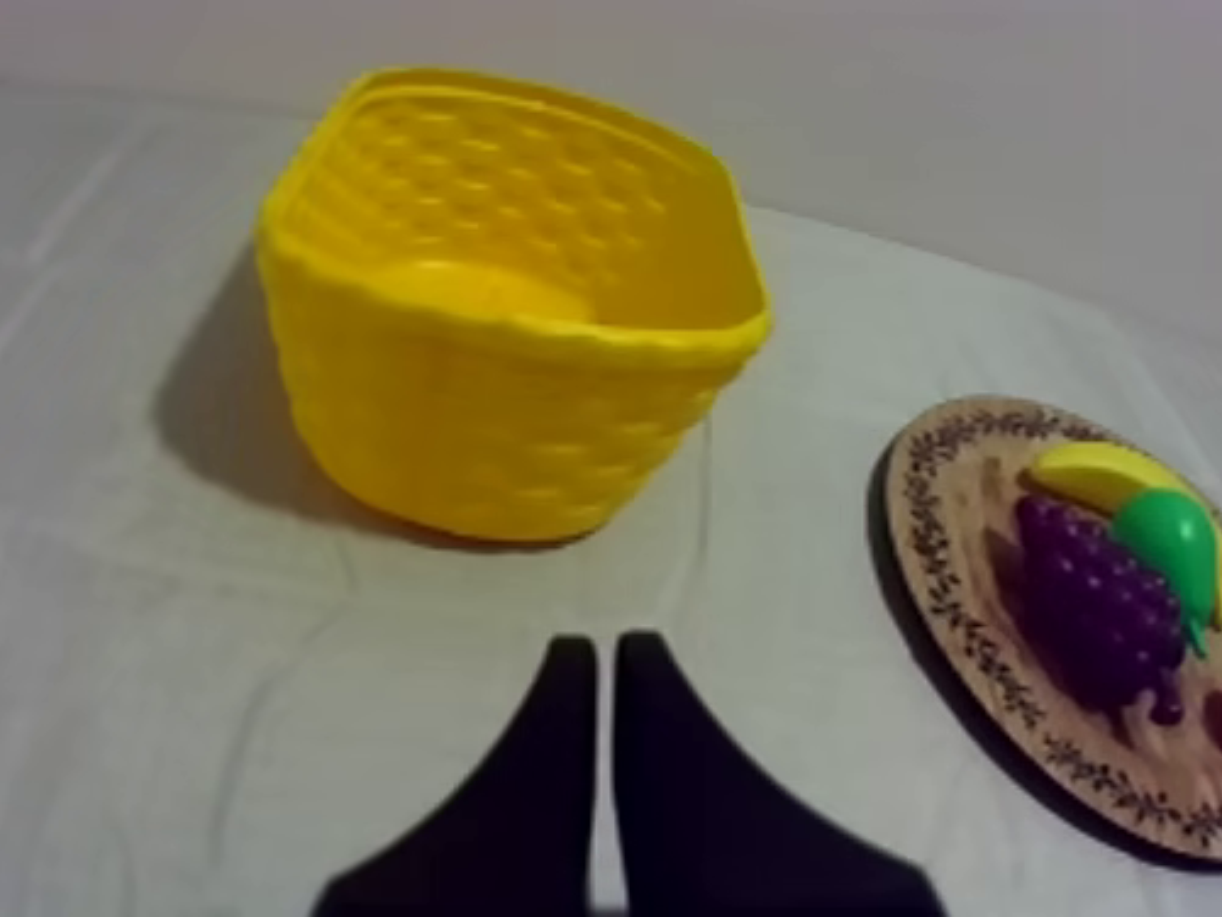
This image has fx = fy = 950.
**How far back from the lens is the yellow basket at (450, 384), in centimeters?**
30.6

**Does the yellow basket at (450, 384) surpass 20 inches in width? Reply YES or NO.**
NO.

